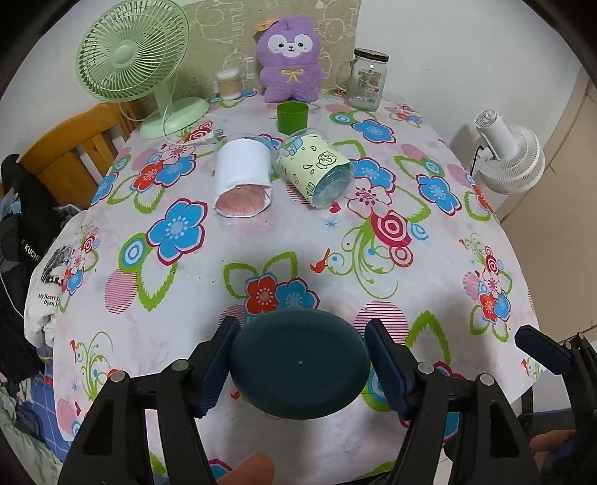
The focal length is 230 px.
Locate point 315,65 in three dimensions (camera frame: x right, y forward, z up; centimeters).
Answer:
(3.2, 36.1, 41.7)

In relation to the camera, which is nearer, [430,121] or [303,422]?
[303,422]

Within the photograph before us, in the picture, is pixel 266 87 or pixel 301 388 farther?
pixel 266 87

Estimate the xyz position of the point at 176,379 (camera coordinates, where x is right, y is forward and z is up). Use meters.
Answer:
(-0.045, 0.067, -0.044)

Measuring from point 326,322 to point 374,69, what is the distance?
49.2 centimetres

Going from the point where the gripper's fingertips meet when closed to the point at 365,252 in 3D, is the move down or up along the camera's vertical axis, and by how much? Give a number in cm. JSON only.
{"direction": "up", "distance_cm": 4.3}

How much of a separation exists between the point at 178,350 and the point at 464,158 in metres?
1.081

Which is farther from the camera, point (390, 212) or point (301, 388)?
point (390, 212)

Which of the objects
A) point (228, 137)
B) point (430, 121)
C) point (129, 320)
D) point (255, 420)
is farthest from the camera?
point (430, 121)

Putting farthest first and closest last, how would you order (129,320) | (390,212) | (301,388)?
1. (390,212)
2. (129,320)
3. (301,388)

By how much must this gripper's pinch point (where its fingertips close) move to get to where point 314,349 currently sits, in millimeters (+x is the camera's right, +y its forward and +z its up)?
(6, -38, -3)

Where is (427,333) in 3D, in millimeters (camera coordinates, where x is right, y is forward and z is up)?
(129, 200, -74)

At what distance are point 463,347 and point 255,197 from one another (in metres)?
0.284

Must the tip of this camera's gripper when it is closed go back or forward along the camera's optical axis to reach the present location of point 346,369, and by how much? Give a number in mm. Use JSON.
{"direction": "back", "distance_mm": 41}

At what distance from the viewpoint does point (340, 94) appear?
458mm

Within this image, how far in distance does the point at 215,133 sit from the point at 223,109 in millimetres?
120

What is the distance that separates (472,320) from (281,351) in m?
0.239

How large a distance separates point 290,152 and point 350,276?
0.149 m

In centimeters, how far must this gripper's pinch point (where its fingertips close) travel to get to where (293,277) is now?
9.8

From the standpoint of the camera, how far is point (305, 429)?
0.159m

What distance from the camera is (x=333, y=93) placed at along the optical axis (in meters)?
0.459

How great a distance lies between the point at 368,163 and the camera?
1.039ft

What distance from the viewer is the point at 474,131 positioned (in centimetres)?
58.1

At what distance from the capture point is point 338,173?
228mm

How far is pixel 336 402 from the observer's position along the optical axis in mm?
85

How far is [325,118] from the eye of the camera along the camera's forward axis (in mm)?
383

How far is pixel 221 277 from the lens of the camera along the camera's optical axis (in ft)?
0.736
